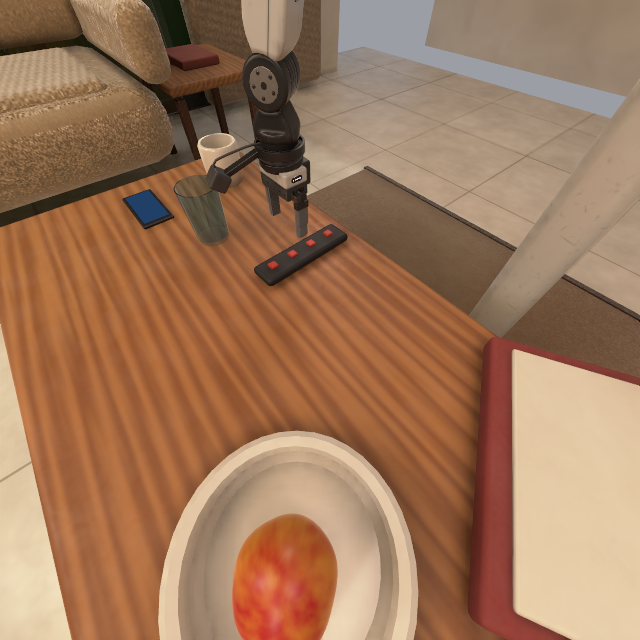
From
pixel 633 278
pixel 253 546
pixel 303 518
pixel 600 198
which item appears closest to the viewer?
pixel 253 546

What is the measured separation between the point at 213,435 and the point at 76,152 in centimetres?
119.8

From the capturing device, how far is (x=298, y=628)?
18.4cm

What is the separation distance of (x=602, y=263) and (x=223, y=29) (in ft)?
7.988

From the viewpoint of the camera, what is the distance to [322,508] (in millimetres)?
313

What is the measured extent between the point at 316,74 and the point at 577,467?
2954 millimetres

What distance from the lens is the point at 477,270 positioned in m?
1.153

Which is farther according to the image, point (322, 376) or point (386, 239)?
point (386, 239)

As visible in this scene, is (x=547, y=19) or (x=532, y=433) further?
(x=547, y=19)

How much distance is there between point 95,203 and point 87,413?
526mm

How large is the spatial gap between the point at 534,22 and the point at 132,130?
136.00 inches

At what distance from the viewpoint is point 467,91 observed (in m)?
2.365

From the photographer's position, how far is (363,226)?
1.316 meters

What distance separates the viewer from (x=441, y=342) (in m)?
0.447

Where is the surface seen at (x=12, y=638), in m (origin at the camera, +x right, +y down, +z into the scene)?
(-0.623, 0.646, 0.580)

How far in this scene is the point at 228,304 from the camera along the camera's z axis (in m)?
0.491

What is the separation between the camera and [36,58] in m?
1.120

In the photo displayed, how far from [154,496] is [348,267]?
44.3 cm

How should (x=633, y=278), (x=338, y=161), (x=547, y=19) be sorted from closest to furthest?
(x=633, y=278), (x=338, y=161), (x=547, y=19)

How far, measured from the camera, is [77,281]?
522mm

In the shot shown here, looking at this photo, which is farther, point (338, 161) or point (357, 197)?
point (338, 161)

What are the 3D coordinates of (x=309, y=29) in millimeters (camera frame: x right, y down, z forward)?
(-76, -2107, 2075)

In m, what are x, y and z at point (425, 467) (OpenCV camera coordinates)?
(0.128, 0.179, 0.346)
